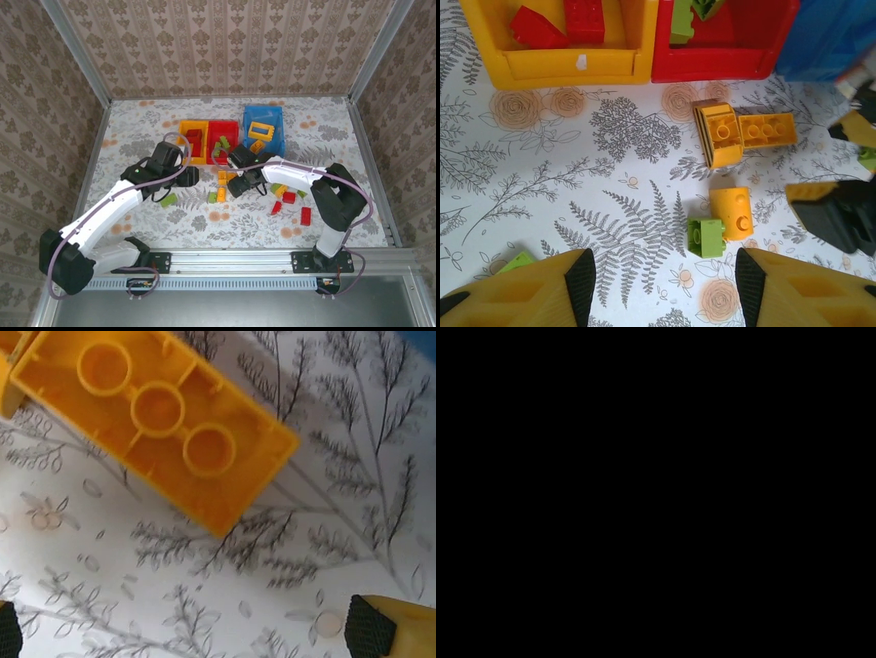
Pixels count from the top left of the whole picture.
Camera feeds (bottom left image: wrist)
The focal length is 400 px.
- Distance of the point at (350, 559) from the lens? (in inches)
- 5.2 in, roughly.
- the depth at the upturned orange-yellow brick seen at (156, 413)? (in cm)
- Its depth is about 9.6 cm.
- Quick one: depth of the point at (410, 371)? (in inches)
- About 4.7 in.
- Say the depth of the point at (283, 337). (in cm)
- Around 11.4 cm.
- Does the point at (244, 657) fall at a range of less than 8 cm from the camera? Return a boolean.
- false
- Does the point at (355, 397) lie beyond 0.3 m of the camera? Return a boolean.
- false
